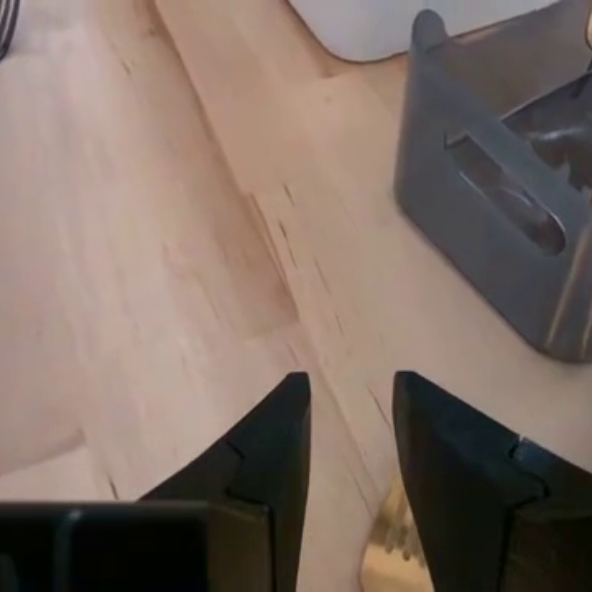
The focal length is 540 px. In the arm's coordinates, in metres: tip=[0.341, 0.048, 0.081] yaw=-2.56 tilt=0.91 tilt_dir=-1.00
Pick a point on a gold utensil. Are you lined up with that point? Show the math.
Gold utensil: pixel (385, 551)
Spot straight below the gripper: (334, 490)
Error right in the image ~ 0.016 m
Error up in the image ~ -0.020 m
Image right, in the arm's axes = (cos(yaw), sin(yaw)) = (cos(-2.56), sin(-2.56)) = (-0.836, -0.549)
Image up, in the arm's axes = (-sin(yaw), cos(yaw)) = (0.549, -0.836)
Move = error right * image right + error up * image up = 0.016 * (-0.836, -0.549) + (-0.020) * (0.549, -0.836) = (-0.024, 0.008) m
New position = tip + move = (0.341, 0.048) + (-0.024, 0.008) = (0.317, 0.056) m
Distance to move = sqrt((-0.024)**2 + 0.008**2) = 0.025 m
Lined up (within 0.02 m)? 0.025 >= 0.02, so no
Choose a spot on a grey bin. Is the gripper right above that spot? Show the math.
Grey bin: pixel (559, 247)
Spot straight below the gripper: (334, 490)
Error right in the image ~ 0.079 m
Error up in the image ~ 0.075 m
Image right, in the arm's axes = (cos(yaw), sin(yaw)) = (cos(-2.56), sin(-2.56)) = (-0.836, -0.549)
Image up, in the arm's axes = (-sin(yaw), cos(yaw)) = (0.549, -0.836)
Move = error right * image right + error up * image up = 0.079 * (-0.836, -0.549) + 0.075 * (0.549, -0.836) = (-0.025, -0.106) m
New position = tip + move = (0.341, 0.048) + (-0.025, -0.106) = (0.316, -0.058) m
Distance to move = sqrt((-0.025)**2 + (-0.106)**2) = 0.109 m
Lined up (within 0.02 m)? 0.109 >= 0.02, so no
